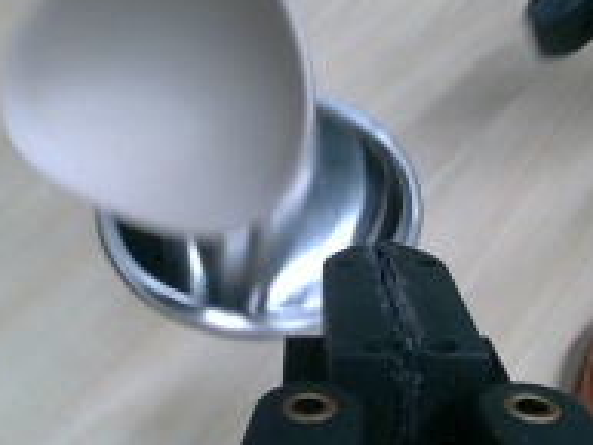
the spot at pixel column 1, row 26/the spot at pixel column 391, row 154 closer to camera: spot at pixel column 391, row 154
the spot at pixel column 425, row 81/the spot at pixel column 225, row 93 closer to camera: spot at pixel column 225, row 93
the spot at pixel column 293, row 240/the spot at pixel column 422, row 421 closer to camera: spot at pixel column 422, row 421
